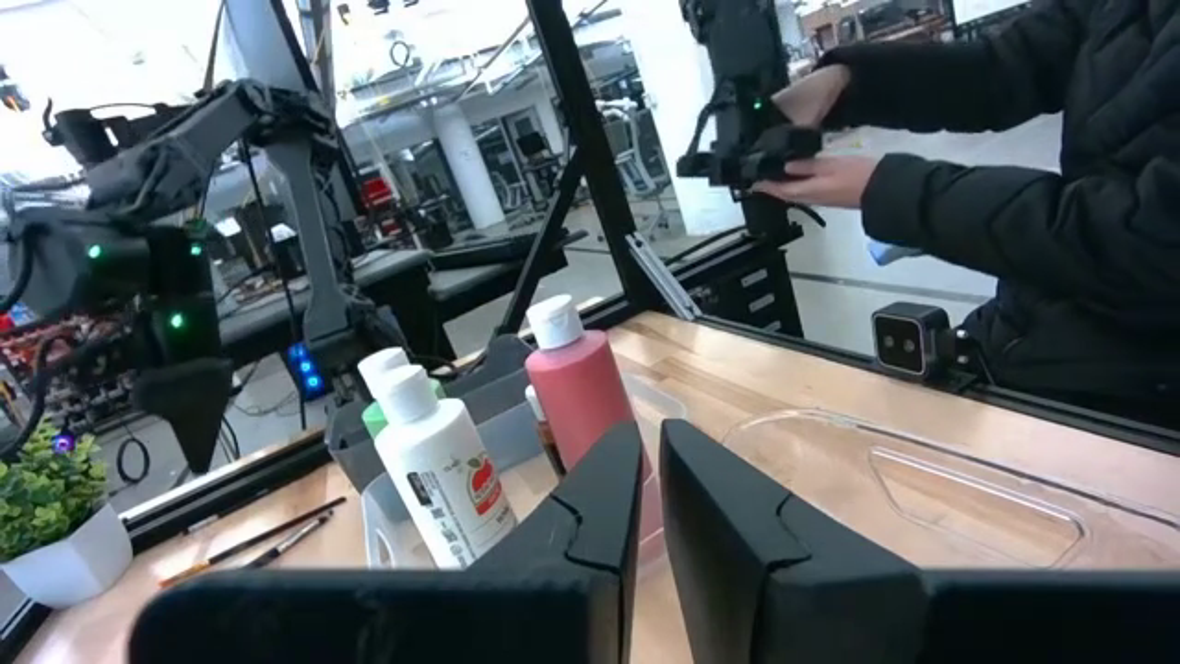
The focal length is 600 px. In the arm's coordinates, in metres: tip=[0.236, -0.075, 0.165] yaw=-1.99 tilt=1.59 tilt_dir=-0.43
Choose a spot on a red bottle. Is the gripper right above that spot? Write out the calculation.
Red bottle: at (572, 367)
Where the gripper would land: below the picture
Error right in the picture ≈ -0.046 m
Error up in the picture ≈ 0.225 m
Picture right, in the arm's axes = (cos(yaw), sin(yaw)) = (cos(-1.99), sin(-1.99)) = (-0.407, -0.913)
Picture up, in the arm's axes = (-sin(yaw), cos(yaw)) = (0.913, -0.407)
Move = error right × picture right + error up × picture up = -0.046 × (-0.407, -0.913) + 0.225 × (0.913, -0.407) = (0.224, -0.050) m
Goal = tip + move = (0.236, -0.075) + (0.224, -0.050) = (0.460, -0.125) m
Length of the move = √(0.224² + (-0.050)²) = 0.230 m
Lined up (within 0.02 m)? 0.230 ≥ 0.02, so no
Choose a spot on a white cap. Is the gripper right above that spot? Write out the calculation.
White cap: at (555, 321)
Where the gripper would land: below the picture
Error right in the picture ≈ -0.049 m
Error up in the picture ≈ 0.243 m
Picture right, in the arm's axes = (cos(yaw), sin(yaw)) = (cos(-1.99), sin(-1.99)) = (-0.407, -0.913)
Picture up, in the arm's axes = (-sin(yaw), cos(yaw)) = (0.913, -0.407)
Move = error right × picture right + error up × picture up = -0.049 × (-0.407, -0.913) + 0.243 × (0.913, -0.407) = (0.242, -0.054) m
Goal = tip + move = (0.236, -0.075) + (0.242, -0.054) = (0.478, -0.129) m
Length of the move = √(0.242² + (-0.054)²) = 0.248 m
Lined up (within 0.02 m)? 0.248 ≥ 0.02, so no
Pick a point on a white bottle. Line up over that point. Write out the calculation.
White bottle: at (445, 476)
Where the gripper would land: below the picture
Error right in the picture ≈ -0.126 m
Error up in the picture ≈ 0.182 m
Picture right, in the arm's axes = (cos(yaw), sin(yaw)) = (cos(-1.99), sin(-1.99)) = (-0.407, -0.913)
Picture up, in the arm's axes = (-sin(yaw), cos(yaw)) = (0.913, -0.407)
Move = error right × picture right + error up × picture up = -0.126 × (-0.407, -0.913) + 0.182 × (0.913, -0.407) = (0.217, 0.041) m
Goal = tip + move = (0.236, -0.075) + (0.217, 0.041) = (0.453, -0.034) m
Length of the move = √(0.217² + 0.041²) = 0.221 m
Lined up before the move (within 0.02 m)? 0.221 ≥ 0.02, so no
